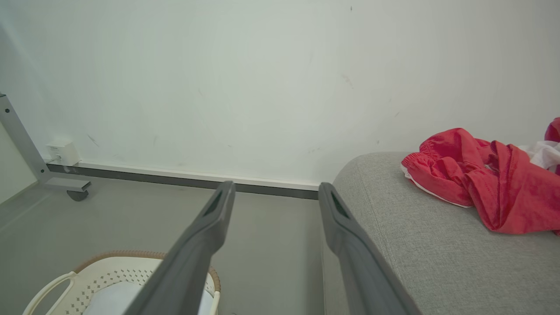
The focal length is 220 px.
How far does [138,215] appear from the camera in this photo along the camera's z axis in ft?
2.372

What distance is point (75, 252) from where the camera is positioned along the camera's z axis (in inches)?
23.33

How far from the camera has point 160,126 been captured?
72.3 centimetres

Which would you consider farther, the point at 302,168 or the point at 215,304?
the point at 302,168

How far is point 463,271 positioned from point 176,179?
872 mm

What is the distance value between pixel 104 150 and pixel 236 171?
0.530 metres

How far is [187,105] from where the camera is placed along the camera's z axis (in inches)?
26.34

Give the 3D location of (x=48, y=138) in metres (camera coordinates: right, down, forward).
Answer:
(-0.933, -0.146, 0.809)

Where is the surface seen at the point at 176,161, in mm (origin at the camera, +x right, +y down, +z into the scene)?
(-386, -50, 798)

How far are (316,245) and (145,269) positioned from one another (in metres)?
0.450

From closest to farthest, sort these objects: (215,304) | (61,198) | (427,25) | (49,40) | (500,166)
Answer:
(500,166) → (215,304) → (427,25) → (49,40) → (61,198)

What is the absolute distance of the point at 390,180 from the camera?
34.3 centimetres

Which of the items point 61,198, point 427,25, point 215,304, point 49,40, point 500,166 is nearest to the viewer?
point 500,166

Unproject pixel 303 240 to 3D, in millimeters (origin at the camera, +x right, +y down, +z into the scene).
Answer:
(77, 206, 658)

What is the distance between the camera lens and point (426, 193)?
11.76 inches

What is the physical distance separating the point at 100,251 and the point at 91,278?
0.747ft

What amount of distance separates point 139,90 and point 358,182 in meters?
0.710

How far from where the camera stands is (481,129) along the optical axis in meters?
0.594

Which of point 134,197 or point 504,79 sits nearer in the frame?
point 504,79

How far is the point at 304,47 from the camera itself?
542 millimetres

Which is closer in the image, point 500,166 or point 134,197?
point 500,166

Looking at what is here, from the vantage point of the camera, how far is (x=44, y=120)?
30.19 inches

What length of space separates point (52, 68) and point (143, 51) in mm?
361
